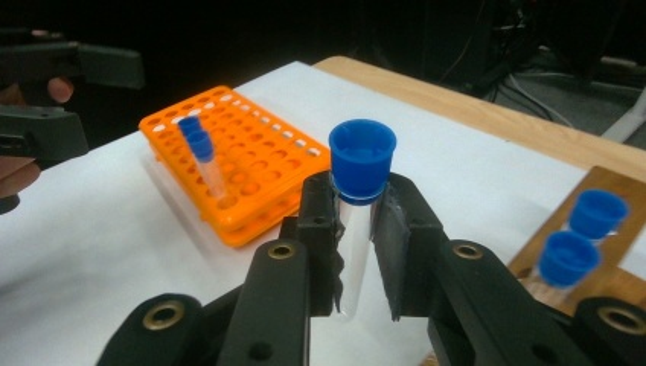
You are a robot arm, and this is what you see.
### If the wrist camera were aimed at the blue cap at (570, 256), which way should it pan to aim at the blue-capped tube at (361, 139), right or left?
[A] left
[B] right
A

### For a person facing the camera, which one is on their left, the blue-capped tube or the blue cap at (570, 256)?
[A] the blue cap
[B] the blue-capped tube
A

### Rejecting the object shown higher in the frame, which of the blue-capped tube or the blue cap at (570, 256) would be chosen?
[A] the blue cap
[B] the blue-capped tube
A

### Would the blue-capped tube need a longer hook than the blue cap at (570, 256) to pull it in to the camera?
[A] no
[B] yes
A

